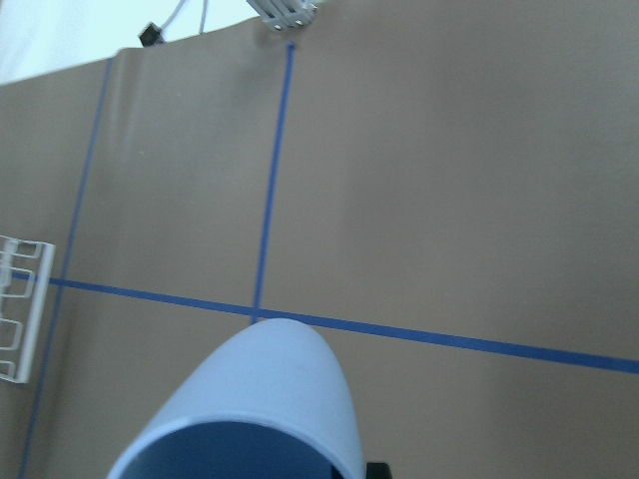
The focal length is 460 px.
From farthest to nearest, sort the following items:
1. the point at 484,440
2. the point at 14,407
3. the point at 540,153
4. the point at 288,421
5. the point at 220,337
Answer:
the point at 14,407
the point at 220,337
the point at 540,153
the point at 484,440
the point at 288,421

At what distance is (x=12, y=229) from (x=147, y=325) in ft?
1.459

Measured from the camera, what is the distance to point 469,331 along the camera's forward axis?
42.2 cm

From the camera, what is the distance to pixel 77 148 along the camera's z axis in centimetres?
82.2

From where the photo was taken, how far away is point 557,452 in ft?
1.190

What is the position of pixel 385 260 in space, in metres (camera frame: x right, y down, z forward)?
(0.069, 0.024, 0.479)

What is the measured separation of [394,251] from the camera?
47.8cm

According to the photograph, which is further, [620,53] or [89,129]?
[89,129]

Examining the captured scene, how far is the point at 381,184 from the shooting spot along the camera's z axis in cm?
50.7

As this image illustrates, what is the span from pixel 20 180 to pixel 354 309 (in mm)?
782

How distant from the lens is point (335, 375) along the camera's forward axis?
0.539 ft

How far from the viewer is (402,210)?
0.486 m

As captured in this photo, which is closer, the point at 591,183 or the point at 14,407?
the point at 591,183

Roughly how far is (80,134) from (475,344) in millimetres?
758

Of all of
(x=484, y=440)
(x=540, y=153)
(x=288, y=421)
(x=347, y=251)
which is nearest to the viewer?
(x=288, y=421)

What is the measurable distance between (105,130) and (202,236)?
33.5 cm

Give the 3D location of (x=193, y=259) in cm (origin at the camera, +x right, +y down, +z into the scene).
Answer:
(-17.4, 3.0, 63.3)

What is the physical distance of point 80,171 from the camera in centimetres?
80.1

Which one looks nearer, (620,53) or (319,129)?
(620,53)

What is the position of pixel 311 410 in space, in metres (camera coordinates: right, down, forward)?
(-0.002, 0.049, 0.131)

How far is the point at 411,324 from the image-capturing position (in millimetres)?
449

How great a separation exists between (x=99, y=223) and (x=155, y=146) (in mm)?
170

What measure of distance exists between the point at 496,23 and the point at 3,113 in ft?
3.394
